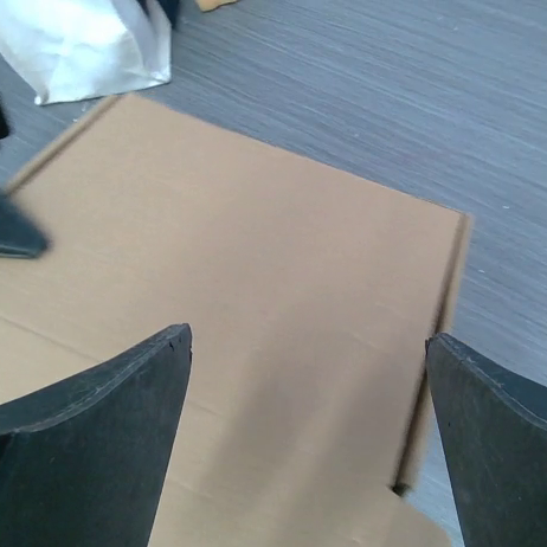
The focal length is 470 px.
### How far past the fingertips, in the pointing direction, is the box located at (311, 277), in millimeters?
83 millimeters.

